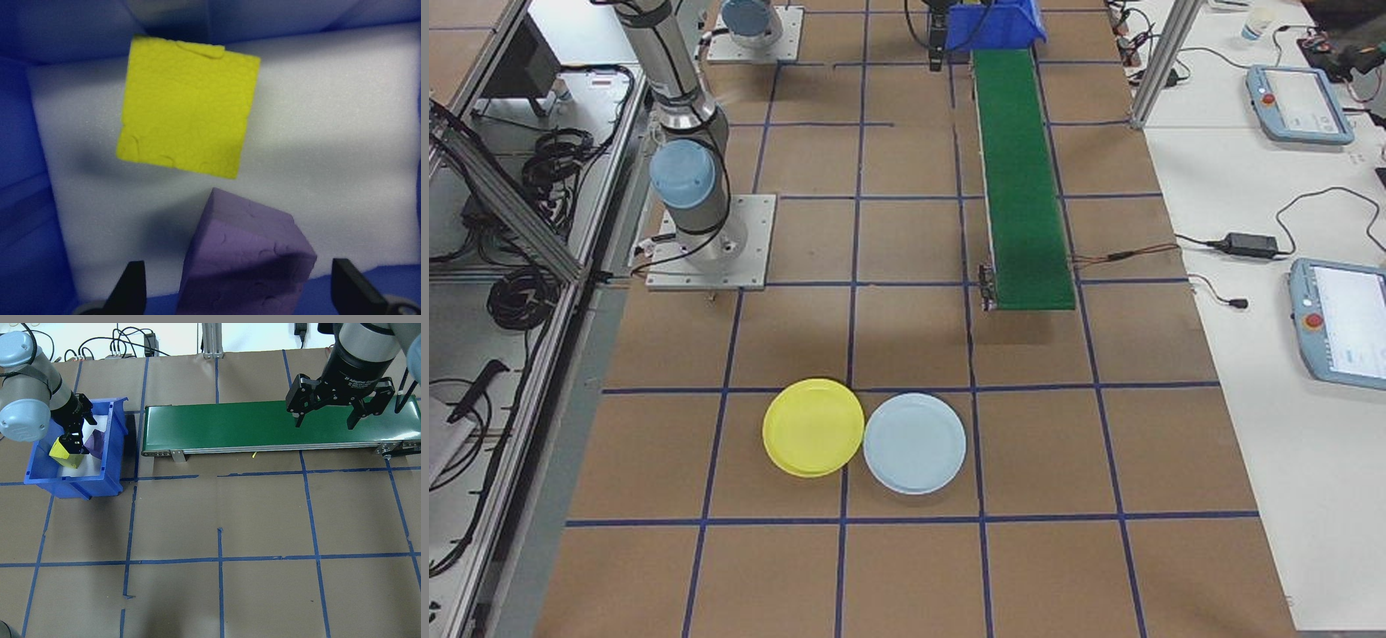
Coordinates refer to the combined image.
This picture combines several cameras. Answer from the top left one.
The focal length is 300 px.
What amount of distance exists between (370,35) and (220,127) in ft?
0.419

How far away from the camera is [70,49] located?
0.547 feet

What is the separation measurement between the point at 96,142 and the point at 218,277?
0.388ft

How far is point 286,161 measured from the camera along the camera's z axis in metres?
0.211

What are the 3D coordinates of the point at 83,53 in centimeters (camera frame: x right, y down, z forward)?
(-7.6, -6.1, 17.8)

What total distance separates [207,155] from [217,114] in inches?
0.79

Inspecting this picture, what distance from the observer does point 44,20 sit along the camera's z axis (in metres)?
0.119

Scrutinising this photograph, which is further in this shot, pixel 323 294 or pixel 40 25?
pixel 323 294

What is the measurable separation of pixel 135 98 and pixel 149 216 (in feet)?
0.330

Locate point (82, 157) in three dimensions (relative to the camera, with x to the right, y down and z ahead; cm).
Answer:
(-8.9, 0.0, 20.6)

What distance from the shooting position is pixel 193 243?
0.200 meters

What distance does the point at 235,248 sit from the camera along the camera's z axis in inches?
6.18

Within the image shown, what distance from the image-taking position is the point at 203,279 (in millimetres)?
160

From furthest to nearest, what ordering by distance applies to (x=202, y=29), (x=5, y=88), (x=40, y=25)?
(x=5, y=88) > (x=202, y=29) > (x=40, y=25)

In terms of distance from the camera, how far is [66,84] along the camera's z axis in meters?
0.198

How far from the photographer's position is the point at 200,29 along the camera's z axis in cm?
15.2

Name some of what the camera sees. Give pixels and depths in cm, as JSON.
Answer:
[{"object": "purple block", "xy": [250, 256], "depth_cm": 15.7}, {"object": "yellow block", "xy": [187, 108], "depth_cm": 14.3}]

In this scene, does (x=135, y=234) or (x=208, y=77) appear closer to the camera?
(x=208, y=77)
